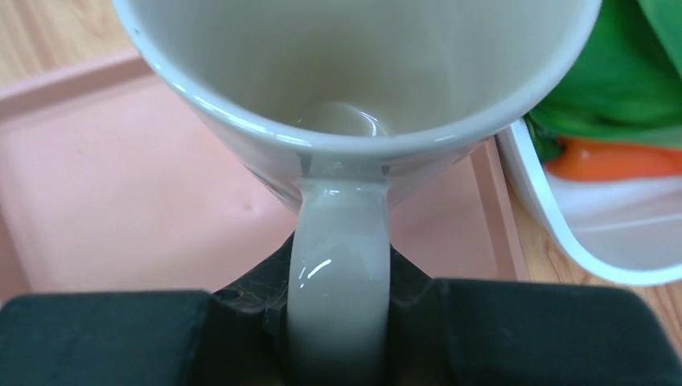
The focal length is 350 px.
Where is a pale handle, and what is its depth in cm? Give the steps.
Position in the image: (339, 273)
Opposite edges: (289, 275), (389, 282)
Apparent size = sqrt((389 - 289)^2 + (282 - 275)^2) = 100 px
True size: about 2.0 cm
Depth = focal length * true size / apparent size = 350 * 2.0 / 100 = 7.0 cm
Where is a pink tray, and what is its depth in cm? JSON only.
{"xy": [138, 211], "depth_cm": 23.7}
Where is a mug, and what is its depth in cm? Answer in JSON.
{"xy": [351, 92], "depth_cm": 19.6}
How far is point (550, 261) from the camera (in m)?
0.276
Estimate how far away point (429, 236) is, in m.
0.252
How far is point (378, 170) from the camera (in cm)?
6.7
